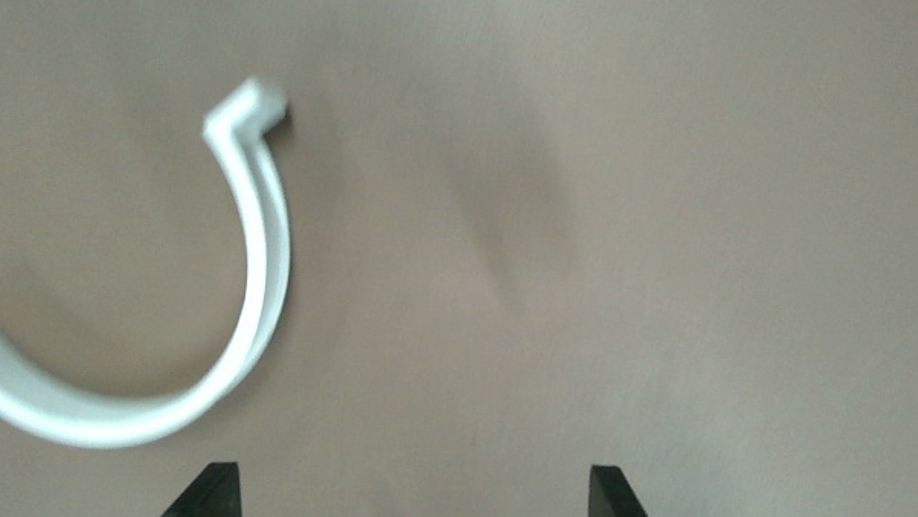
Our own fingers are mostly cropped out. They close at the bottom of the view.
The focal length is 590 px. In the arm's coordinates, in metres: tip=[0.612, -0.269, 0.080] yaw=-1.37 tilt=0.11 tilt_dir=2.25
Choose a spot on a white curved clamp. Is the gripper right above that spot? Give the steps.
White curved clamp: pixel (48, 407)
Spot straight below the gripper: (447, 392)
Gap right in the image ≈ -0.174 m
Gap up in the image ≈ -0.005 m
Image right, in the arm's axes = (cos(yaw), sin(yaw)) = (cos(-1.37), sin(-1.37)) = (0.199, -0.980)
Image up, in the arm's axes = (-sin(yaw), cos(yaw)) = (0.980, 0.199)
Move = gap right × image right + gap up × image up = -0.174 × (0.199, -0.980) + (-0.005) × (0.980, 0.199) = (-0.040, 0.170) m
New position = tip + move = (0.612, -0.269) + (-0.040, 0.170) = (0.572, -0.099) m
Length of the move = √((-0.040)² + 0.170²) = 0.175 m
Lined up (within 0.02 m)? 0.175 ≥ 0.02, so no
